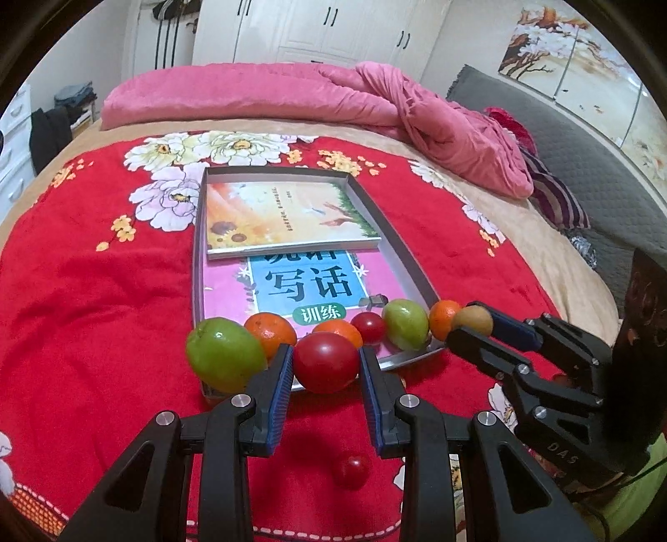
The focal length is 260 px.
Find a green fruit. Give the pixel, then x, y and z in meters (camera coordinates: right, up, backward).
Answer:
(225, 355), at (-0.055, -0.037, -0.127)

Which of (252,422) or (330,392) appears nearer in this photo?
(252,422)

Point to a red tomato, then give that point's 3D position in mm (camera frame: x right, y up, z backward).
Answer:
(326, 362), at (-1, -32, -106)

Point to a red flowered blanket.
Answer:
(104, 292)

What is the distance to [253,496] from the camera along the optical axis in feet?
0.412

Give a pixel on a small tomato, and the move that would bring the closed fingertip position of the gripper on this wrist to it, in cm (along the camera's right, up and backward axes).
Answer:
(369, 327), offset (3.4, 0.0, -7.7)

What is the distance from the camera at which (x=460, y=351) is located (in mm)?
127

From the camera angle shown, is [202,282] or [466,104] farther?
[466,104]

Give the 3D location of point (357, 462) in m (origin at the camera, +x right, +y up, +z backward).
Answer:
(0.020, -0.125, -0.149)

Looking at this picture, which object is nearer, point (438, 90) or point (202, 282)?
point (202, 282)

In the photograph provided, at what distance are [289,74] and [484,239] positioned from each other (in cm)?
99.8

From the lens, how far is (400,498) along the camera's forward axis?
5.73 inches

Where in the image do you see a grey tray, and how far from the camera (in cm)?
(198, 259), 21.4 cm

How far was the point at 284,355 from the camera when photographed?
0.345ft

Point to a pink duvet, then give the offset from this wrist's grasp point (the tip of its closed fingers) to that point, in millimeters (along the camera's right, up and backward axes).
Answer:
[292,96], offset (-97, 546, -424)

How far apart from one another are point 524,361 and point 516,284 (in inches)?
13.32

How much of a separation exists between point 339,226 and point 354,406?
8.18 inches

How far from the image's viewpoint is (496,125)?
87.3 cm

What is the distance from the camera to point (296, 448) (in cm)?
15.7

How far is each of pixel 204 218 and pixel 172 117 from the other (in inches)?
19.03

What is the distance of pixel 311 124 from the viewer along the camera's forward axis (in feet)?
1.989

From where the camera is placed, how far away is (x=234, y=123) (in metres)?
0.509

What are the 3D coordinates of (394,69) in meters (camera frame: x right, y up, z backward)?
(0.249, 0.808, -0.682)
